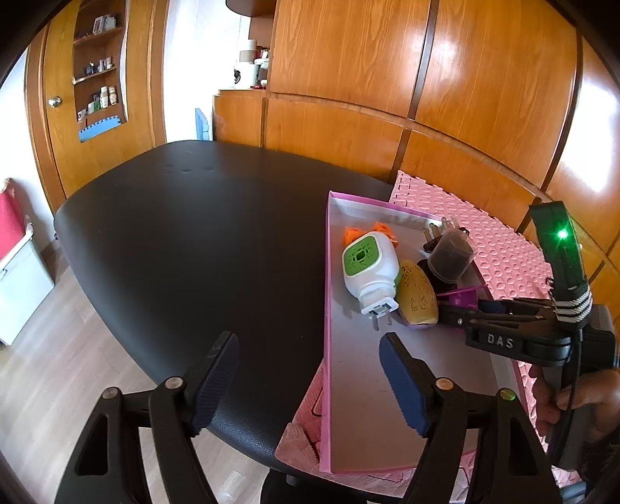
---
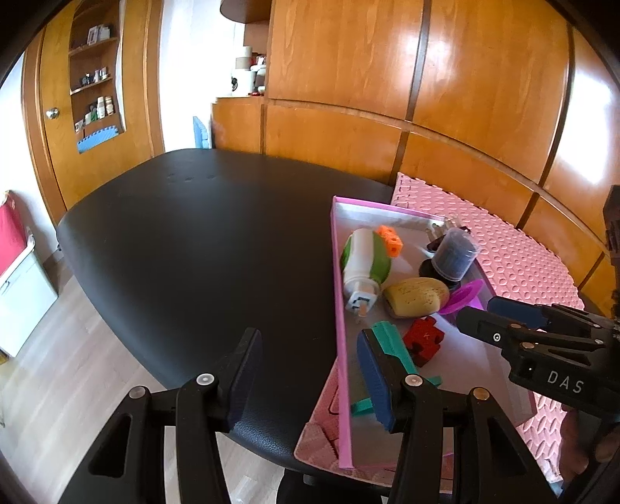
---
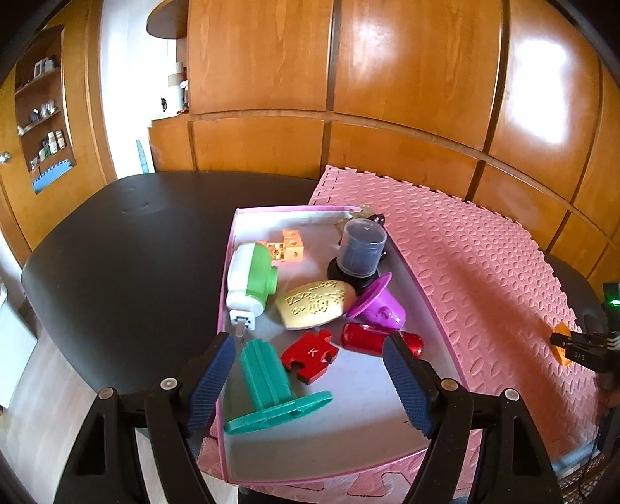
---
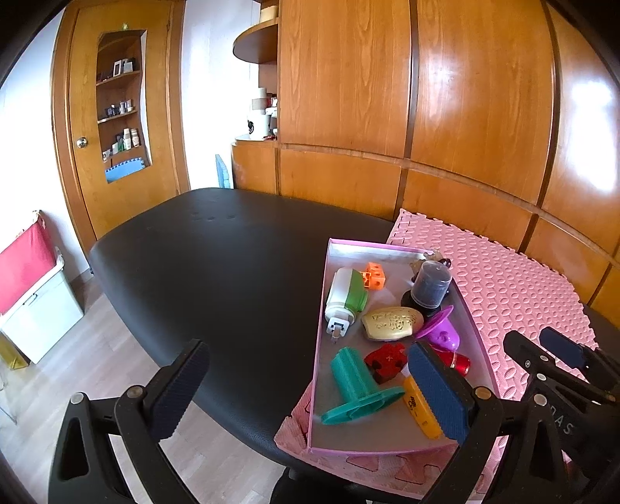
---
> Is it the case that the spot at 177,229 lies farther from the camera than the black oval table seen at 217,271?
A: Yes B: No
A: Yes
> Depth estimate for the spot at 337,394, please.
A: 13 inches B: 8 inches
B: 8 inches
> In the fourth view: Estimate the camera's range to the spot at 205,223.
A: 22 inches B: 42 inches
A: 22 inches
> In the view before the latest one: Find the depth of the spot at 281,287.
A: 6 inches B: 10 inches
B: 10 inches
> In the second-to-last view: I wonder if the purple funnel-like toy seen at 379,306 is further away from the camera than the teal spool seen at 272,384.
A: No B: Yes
B: Yes
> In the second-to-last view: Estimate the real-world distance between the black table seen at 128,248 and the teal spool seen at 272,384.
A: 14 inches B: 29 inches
A: 14 inches
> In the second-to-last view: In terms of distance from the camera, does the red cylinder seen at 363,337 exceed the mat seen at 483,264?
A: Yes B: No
B: No
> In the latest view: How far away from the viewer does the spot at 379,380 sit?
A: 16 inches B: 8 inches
B: 8 inches
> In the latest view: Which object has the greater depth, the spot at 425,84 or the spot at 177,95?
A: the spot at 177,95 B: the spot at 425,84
A: the spot at 177,95
